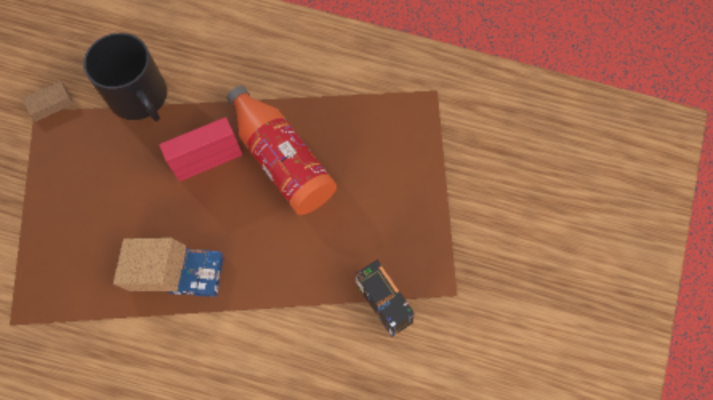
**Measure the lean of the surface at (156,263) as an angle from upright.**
71 deg

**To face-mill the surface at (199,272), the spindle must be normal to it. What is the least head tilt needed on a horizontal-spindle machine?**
90 deg

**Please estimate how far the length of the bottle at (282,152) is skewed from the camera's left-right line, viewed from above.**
54 deg

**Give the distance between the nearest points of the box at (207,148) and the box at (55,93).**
18cm

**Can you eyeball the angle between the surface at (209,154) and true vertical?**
0 deg

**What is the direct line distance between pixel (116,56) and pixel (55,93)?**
10cm

